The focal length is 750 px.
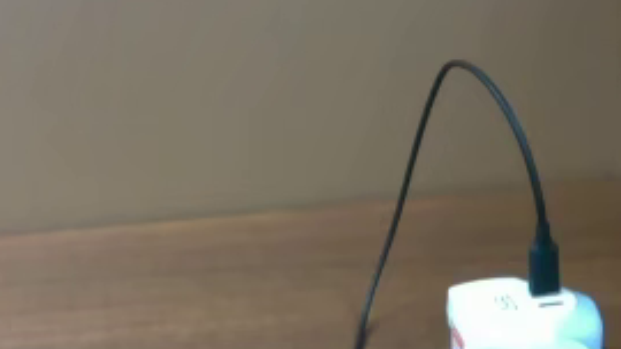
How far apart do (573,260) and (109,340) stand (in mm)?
315

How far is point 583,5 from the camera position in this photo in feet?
1.941

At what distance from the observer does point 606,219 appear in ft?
1.857

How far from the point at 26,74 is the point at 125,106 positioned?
80 mm

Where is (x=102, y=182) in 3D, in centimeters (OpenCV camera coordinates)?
(-17.6, 0.7, 62.8)

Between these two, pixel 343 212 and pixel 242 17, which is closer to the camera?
pixel 242 17

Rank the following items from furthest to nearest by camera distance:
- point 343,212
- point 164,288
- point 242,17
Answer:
1. point 343,212
2. point 242,17
3. point 164,288

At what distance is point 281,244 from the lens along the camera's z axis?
1.880 ft

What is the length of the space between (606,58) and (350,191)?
0.760 ft

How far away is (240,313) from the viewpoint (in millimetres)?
487

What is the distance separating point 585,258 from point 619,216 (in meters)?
0.076

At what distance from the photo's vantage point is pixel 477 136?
62.8 cm

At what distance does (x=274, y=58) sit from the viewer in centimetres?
59.6

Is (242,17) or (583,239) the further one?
(242,17)

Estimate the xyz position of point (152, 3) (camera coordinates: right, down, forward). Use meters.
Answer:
(-0.120, -0.130, 0.576)

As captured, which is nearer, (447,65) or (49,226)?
(447,65)

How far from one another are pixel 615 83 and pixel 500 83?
0.095 metres

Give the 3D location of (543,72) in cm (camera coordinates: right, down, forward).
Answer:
(18.8, -8.2, 61.0)

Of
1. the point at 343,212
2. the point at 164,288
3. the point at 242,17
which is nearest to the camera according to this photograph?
the point at 164,288

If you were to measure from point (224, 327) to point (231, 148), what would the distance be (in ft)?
0.624

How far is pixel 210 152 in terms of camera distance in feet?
2.042

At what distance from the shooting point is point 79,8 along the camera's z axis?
57.5 cm

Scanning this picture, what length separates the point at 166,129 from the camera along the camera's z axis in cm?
61.4
